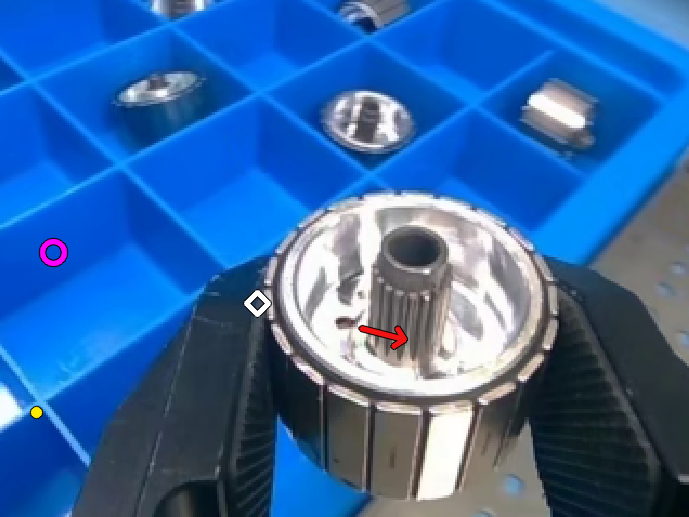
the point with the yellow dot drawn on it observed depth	15.8 cm
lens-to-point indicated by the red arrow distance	7.8 cm
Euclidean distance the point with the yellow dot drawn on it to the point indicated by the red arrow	11.5 cm
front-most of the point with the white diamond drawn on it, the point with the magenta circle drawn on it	The point with the white diamond drawn on it
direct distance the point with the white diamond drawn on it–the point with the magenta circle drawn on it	15.1 cm
